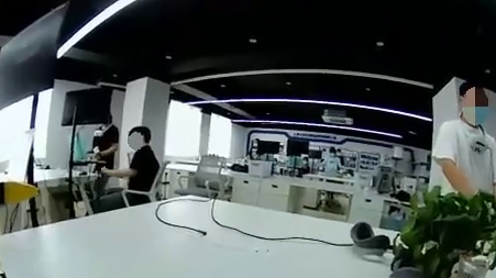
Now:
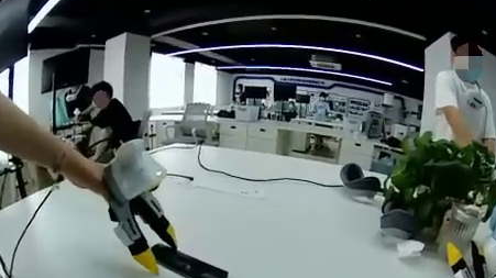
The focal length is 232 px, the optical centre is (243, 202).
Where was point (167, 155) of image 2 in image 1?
[181, 206]
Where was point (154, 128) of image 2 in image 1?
[168, 176]
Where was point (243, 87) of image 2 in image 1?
[257, 141]
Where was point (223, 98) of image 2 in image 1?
[237, 151]
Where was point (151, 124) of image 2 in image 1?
[165, 172]
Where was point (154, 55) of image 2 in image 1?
[173, 102]
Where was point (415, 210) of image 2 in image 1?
[423, 266]
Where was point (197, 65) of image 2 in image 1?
[213, 116]
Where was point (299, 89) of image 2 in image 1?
[312, 144]
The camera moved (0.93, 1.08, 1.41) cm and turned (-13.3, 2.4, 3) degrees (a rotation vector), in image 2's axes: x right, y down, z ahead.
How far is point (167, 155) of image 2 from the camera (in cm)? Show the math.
In image 1: (181, 206)
Lens distortion: small
With the camera's turn undone = (181, 206) rotated by (13.3, -2.4, -3) degrees = (168, 155)
Parallax in x = 168 − 167 = 1 px, too small to triangulate
Depth by eye ≈ 108.0 cm
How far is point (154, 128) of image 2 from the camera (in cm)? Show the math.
In image 1: (168, 176)
Lens distortion: too large to triangulate
Depth by eye ≈ 327.5 cm
